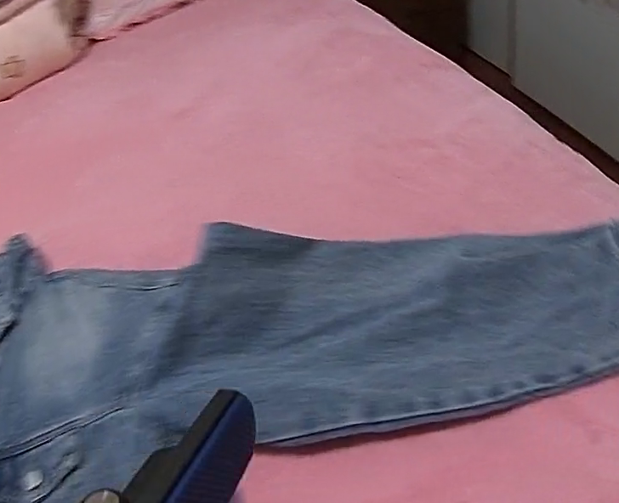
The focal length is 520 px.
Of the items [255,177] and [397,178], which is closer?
[397,178]

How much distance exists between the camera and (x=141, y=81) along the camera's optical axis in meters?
1.031

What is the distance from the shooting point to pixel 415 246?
46.3 centimetres

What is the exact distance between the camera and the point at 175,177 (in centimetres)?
69.4

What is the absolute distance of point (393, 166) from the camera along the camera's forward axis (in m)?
0.593

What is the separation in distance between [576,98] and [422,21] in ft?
2.254

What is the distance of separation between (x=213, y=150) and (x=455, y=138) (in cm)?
33.2

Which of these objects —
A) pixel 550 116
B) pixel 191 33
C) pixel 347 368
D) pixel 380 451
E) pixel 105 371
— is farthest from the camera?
pixel 550 116

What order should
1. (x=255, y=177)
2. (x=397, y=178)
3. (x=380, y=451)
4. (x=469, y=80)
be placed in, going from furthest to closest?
(x=469, y=80) > (x=255, y=177) > (x=397, y=178) > (x=380, y=451)

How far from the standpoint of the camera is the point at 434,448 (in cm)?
32.3

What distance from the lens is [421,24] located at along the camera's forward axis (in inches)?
71.39

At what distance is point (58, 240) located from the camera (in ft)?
2.165

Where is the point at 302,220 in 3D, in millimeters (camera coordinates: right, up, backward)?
(-8, 32, -554)

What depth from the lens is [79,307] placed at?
1.760 feet

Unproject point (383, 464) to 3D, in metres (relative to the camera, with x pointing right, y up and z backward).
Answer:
(0.044, -0.142, -0.326)

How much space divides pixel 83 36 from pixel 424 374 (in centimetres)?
151.6

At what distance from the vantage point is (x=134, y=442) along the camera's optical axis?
14.87 inches

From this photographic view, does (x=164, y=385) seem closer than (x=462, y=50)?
Yes

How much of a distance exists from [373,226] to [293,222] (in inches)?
3.52

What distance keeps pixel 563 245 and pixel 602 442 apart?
0.617ft

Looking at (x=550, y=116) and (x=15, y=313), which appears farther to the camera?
(x=550, y=116)

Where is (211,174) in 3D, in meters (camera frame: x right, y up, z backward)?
(-0.131, 0.099, -0.674)

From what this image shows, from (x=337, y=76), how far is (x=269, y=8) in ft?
1.741
